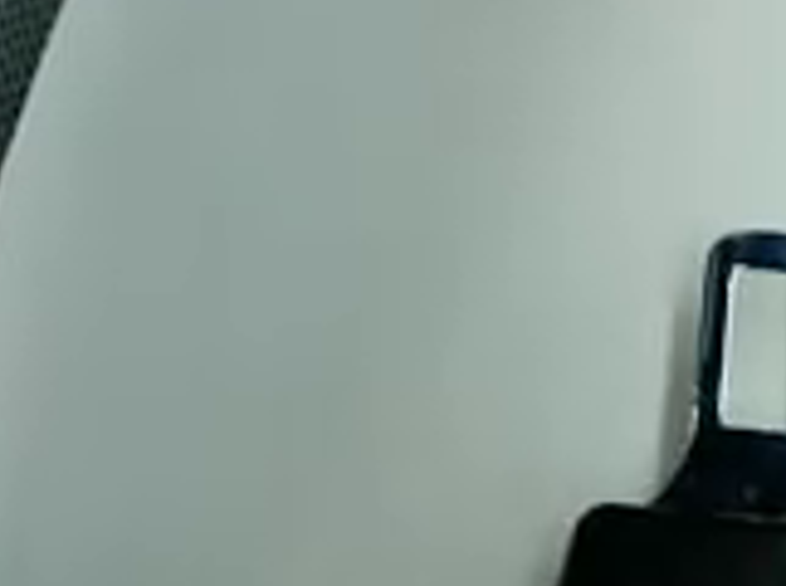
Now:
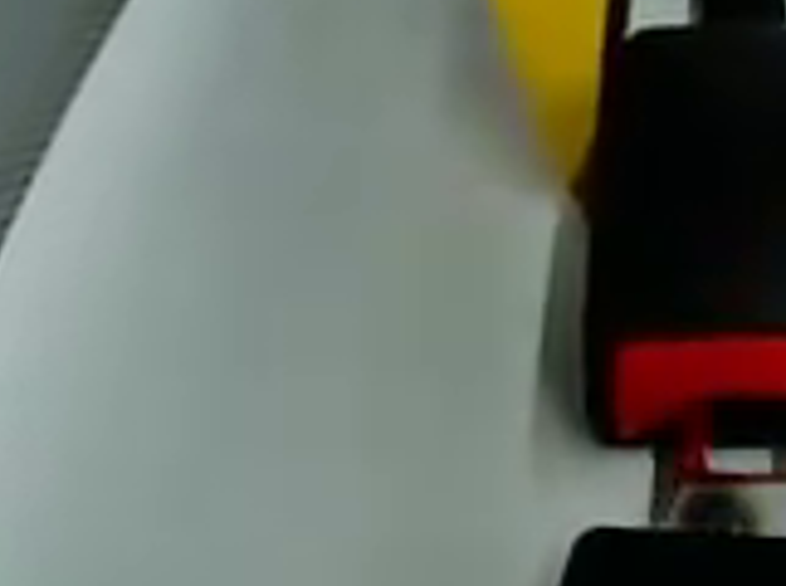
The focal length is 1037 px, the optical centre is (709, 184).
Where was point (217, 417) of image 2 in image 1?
out of view
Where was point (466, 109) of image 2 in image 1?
out of view
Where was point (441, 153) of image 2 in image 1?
out of view
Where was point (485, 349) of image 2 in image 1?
out of view
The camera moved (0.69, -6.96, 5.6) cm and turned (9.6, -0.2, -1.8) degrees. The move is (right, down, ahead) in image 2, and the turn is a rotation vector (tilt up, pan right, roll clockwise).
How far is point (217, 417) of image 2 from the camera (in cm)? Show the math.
In image 1: out of view, so can't triangulate
Depth ≈ 15.6 cm
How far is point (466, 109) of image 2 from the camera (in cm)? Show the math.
In image 1: out of view, so can't triangulate
Depth ≈ 20.4 cm
